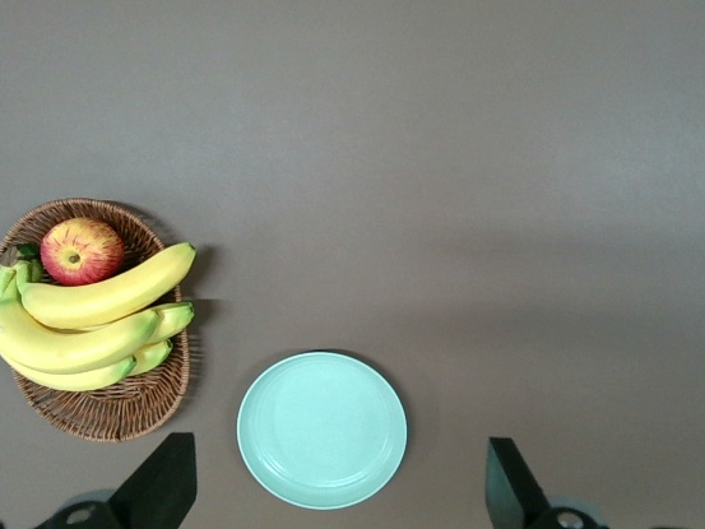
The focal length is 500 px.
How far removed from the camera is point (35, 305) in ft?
1.650

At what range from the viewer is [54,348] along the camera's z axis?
19.23 inches

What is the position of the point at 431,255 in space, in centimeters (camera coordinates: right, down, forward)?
(9.1, -1.0, 56.3)

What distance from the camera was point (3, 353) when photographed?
518 millimetres

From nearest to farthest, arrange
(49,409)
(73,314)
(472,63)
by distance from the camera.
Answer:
(73,314) < (472,63) < (49,409)

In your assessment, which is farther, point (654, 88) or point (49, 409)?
point (49, 409)

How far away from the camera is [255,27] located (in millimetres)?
535

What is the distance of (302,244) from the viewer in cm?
56.7

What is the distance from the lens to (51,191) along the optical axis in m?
0.571

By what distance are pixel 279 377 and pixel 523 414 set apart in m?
0.297

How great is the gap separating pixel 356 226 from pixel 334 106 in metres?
0.132

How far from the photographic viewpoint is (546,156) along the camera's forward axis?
54.1cm

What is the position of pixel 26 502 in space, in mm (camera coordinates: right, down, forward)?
(-414, 303, 632)

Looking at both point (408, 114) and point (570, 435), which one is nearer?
point (408, 114)

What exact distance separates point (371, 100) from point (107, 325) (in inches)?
14.19

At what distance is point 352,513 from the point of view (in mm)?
615

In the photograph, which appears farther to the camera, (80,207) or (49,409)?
(49,409)

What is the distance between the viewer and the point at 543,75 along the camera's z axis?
529 millimetres

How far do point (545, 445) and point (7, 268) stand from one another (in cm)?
63.7

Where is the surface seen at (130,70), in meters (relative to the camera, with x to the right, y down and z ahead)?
(-0.239, -0.209, 0.547)

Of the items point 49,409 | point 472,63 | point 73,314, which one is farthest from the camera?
point 49,409

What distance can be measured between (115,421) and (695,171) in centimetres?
72.8

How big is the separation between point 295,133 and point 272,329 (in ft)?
0.740
